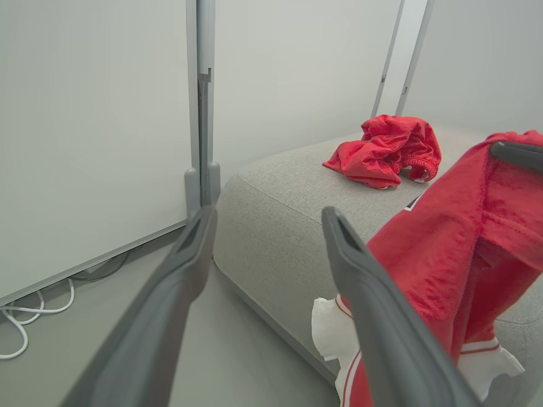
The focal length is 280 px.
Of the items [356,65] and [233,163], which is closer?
[233,163]

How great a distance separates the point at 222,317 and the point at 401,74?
50.11 inches

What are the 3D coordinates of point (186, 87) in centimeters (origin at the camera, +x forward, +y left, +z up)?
(66.1, 20.5, 28.0)

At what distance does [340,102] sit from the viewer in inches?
45.62

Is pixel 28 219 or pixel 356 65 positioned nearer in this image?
pixel 28 219

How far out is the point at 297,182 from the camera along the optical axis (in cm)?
48.7

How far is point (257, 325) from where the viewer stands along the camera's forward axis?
0.635 metres

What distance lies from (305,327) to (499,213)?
36.2cm

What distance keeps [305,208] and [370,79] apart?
1085 millimetres

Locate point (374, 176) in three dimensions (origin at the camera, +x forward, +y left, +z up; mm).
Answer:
(444, -167, 45)

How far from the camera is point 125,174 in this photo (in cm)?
64.0

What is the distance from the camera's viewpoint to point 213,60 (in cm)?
67.9

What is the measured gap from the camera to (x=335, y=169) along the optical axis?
1.707ft

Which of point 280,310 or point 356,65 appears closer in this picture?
point 280,310

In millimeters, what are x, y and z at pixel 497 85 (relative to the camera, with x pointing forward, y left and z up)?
(1029, -895, 470)

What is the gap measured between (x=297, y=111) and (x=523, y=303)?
85.0 cm

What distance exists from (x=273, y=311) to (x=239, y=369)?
15.2cm

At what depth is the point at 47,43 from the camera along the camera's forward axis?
0.445 metres

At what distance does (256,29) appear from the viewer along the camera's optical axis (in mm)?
723

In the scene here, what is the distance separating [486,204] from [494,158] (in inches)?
1.19

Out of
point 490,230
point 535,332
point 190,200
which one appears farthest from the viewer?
point 190,200

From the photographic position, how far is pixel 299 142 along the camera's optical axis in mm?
1082

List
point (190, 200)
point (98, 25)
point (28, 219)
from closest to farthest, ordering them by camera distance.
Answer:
point (98, 25), point (28, 219), point (190, 200)
